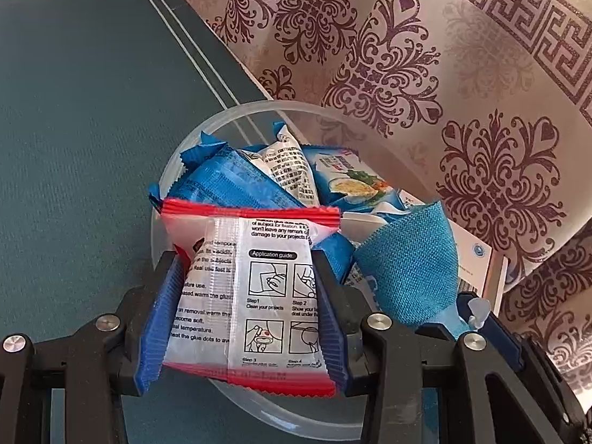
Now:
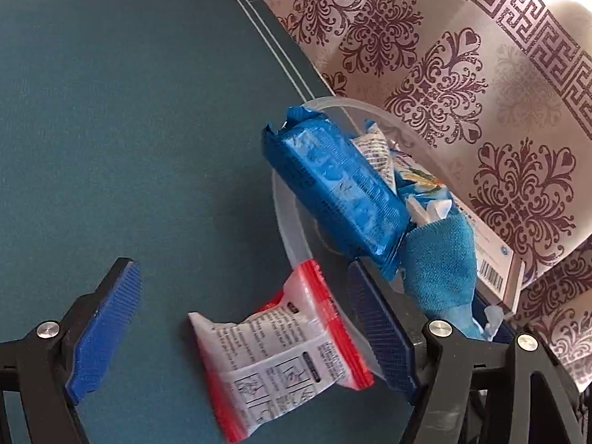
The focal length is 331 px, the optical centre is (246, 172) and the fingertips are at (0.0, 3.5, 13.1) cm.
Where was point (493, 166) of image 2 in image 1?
[460, 148]
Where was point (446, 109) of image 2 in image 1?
[394, 90]
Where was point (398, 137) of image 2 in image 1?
[345, 131]
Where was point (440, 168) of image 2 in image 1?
[398, 159]
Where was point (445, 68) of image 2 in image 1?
[382, 44]
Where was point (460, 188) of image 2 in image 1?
[425, 177]
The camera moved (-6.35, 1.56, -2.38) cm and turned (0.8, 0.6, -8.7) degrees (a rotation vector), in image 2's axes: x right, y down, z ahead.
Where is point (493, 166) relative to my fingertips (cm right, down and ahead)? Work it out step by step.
Match in image 1: (460, 148)
Lens distortion: too large to triangulate
Estimated depth ~ 24.9 cm
Right of the camera ~ 23.4 cm
Down from the camera ~ -0.6 cm
From the fingertips = (right, down, depth) - fingertips = (23.4, -0.6, 24.9) - (0.0, 3.5, 13.1) = (23.4, -4.1, 11.8) cm
Would closing now pinch that exact spot? no
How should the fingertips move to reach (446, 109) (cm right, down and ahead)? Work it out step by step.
Match in image 1: (394, 90)
Lens distortion: too large to triangulate
Estimated depth ~ 26.7 cm
Right of the camera ~ 18.9 cm
Down from the camera ~ -6.0 cm
From the fingertips = (right, down, depth) - fingertips = (18.9, -6.0, 26.7) - (0.0, 3.5, 13.1) = (18.9, -9.5, 13.6) cm
Would closing now pinch that exact spot? no
